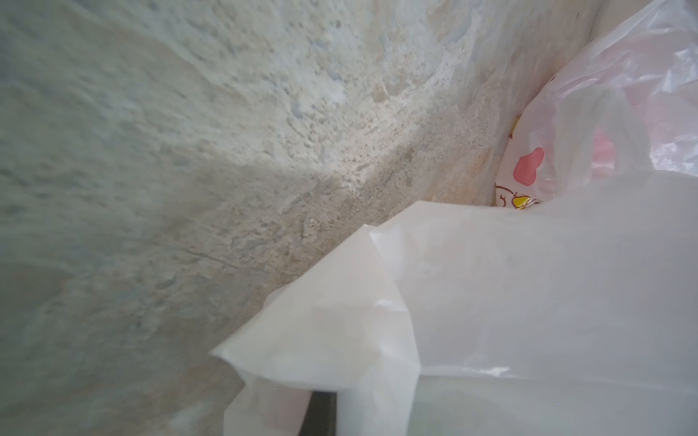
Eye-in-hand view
Of the two, pixel (192, 418) and pixel (128, 319), the one nearest the camera is pixel (128, 319).
Of the two, pixel (352, 44) and pixel (528, 45), the one nearest the camera is pixel (352, 44).
Of the two, pixel (215, 300) and pixel (364, 186), the one nearest the camera is pixel (215, 300).
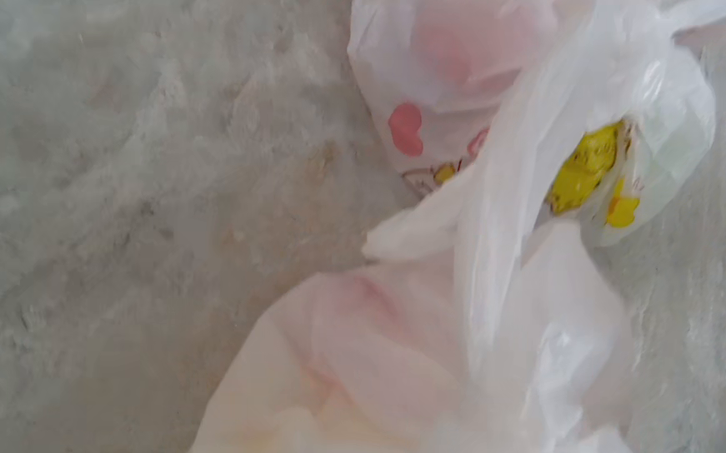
Of the two, pixel (663, 431) and pixel (626, 180), the one nearest the camera is pixel (626, 180).
Of the two, pixel (251, 51) and pixel (650, 359), the one nearest the camera is pixel (251, 51).
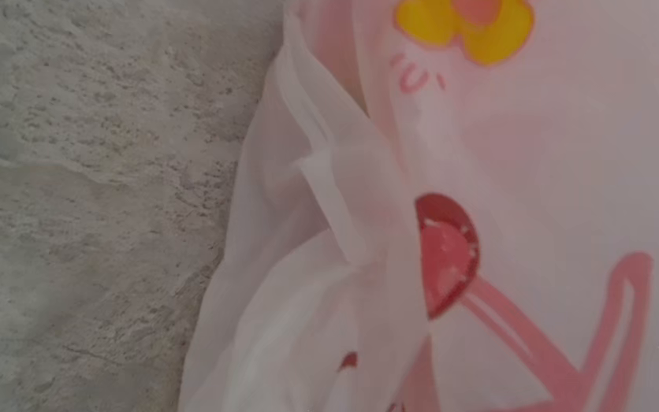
Of the two, pixel (201, 311) and pixel (32, 313), the one nearest the camera is pixel (32, 313).
